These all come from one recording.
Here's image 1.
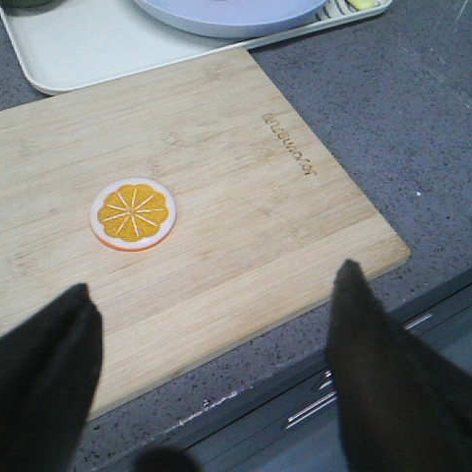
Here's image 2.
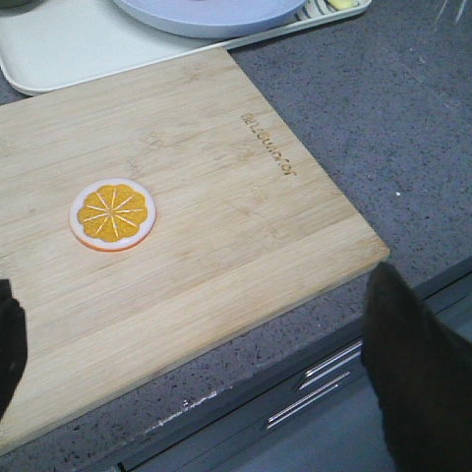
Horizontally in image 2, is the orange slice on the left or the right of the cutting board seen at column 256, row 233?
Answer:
Left.
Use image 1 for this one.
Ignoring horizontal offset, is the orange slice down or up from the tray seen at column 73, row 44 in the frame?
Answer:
Down.
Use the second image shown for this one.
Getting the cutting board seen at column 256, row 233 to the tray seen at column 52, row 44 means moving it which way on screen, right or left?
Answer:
Left.
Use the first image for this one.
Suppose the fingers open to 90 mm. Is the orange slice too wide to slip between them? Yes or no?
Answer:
No.
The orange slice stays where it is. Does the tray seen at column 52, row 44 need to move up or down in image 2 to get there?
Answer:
Down.
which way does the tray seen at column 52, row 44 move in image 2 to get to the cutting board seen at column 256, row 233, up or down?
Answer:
Down.
